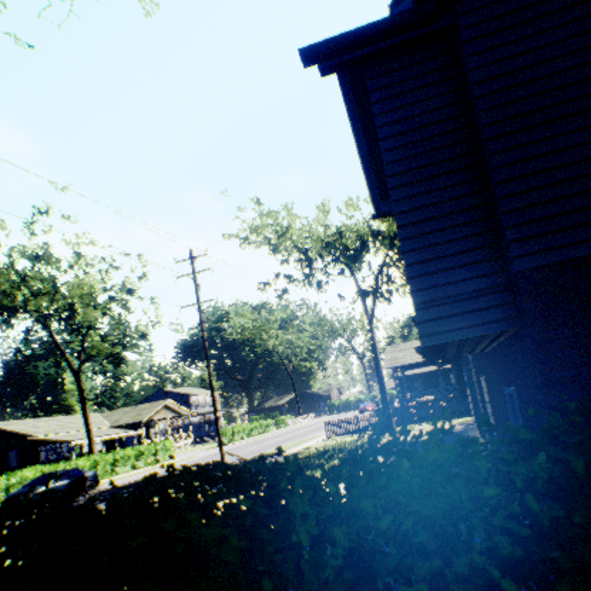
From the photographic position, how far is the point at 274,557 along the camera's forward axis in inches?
59.9

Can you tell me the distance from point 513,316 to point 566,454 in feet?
12.3

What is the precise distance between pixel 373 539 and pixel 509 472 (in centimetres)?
55

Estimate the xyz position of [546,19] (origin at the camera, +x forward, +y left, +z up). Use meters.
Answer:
(5.07, -2.71, 2.93)

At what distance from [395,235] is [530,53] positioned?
25.3 m

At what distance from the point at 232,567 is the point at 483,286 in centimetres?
455

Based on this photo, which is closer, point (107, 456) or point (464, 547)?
point (464, 547)

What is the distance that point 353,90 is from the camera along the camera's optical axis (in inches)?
361

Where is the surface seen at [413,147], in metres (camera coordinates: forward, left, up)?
(5.85, -1.50, 1.82)

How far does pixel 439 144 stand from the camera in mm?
5750

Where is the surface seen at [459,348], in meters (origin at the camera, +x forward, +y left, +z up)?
(6.66, -2.49, -0.80)

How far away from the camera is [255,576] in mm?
1574

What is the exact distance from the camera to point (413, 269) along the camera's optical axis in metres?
5.56

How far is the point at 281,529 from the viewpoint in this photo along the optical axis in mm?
1697

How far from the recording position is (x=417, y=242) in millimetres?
5607

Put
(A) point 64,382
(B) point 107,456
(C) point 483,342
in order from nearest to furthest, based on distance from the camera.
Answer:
(C) point 483,342
(B) point 107,456
(A) point 64,382

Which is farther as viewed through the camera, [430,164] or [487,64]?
[430,164]

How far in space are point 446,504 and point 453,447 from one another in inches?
19.0

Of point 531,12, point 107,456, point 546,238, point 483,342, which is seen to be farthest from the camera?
point 107,456

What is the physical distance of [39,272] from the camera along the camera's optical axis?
36.9 metres

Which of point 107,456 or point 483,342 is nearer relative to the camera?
point 483,342

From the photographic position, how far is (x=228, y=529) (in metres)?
1.66

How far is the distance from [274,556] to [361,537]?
329mm
